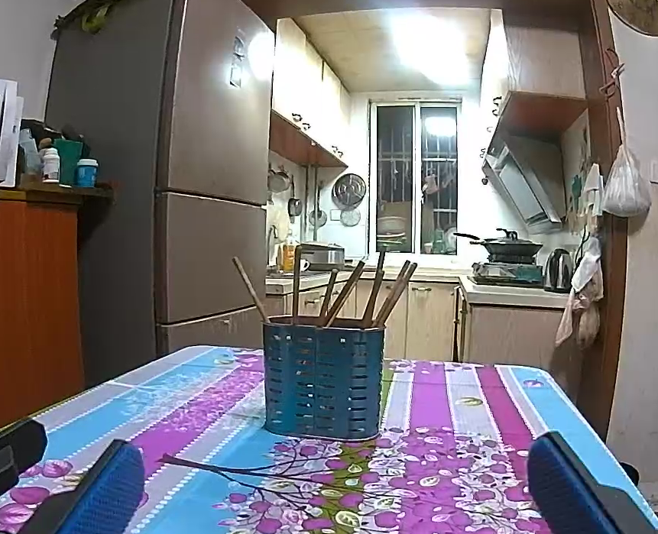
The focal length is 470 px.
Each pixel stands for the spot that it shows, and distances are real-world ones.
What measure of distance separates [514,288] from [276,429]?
1.851 m

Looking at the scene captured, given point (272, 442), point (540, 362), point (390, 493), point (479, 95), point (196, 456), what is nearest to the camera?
point (390, 493)

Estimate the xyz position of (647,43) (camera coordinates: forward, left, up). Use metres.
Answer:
(1.386, -1.241, 0.924)

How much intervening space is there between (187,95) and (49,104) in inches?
24.24

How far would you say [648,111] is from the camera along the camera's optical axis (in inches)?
55.24

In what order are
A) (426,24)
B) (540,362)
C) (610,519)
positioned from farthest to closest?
(426,24)
(540,362)
(610,519)

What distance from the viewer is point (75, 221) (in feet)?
3.737

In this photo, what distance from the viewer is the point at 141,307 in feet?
3.907

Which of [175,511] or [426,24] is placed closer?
[175,511]

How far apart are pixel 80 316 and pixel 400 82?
10.417 ft

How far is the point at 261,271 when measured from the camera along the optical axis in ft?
5.415

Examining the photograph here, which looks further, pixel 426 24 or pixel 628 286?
pixel 426 24

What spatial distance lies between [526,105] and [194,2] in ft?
4.944

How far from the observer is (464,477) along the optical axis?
44.2cm

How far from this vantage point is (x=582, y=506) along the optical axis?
80 millimetres

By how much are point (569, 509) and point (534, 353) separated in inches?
75.67

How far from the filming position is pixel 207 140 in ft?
4.272

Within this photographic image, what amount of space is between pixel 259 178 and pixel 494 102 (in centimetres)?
134.2

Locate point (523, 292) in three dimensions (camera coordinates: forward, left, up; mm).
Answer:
(1979, -873, -100)

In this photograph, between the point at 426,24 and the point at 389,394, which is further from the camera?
the point at 426,24

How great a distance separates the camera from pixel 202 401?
2.206 ft

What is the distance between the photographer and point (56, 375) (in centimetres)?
106.6

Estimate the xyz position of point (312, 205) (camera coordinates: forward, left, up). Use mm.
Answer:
(3985, 136, 522)
